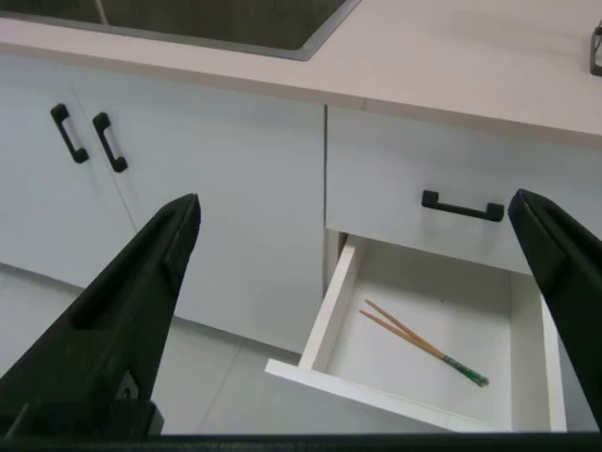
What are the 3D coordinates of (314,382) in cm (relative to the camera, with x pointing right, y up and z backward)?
(1.6, -17.9, -47.0)

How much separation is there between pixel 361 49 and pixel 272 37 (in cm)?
42.2

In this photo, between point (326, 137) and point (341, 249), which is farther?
point (341, 249)

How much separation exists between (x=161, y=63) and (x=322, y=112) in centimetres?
21.5

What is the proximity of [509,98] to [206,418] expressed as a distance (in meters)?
0.880

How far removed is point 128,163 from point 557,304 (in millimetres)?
693

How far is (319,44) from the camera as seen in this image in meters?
0.567

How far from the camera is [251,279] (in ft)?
2.599

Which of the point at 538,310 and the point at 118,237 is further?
the point at 118,237

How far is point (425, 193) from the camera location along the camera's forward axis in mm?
526

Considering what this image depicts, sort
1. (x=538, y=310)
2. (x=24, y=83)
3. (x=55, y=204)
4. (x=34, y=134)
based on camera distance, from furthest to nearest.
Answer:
(x=55, y=204) → (x=34, y=134) → (x=24, y=83) → (x=538, y=310)

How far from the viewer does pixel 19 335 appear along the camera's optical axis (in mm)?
1118

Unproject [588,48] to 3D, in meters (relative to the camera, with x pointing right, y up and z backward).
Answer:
(0.406, 0.250, -0.558)

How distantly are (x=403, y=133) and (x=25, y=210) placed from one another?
0.826m

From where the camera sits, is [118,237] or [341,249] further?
[118,237]

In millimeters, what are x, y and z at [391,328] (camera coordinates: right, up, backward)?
(159, -178, -705)

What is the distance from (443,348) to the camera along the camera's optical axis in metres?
0.677

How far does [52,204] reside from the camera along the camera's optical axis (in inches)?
33.94

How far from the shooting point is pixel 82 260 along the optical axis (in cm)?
98.3

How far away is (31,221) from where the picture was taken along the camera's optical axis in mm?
940

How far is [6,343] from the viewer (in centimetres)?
110.7

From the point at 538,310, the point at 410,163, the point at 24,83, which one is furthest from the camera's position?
the point at 24,83

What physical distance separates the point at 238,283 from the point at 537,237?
0.734 meters
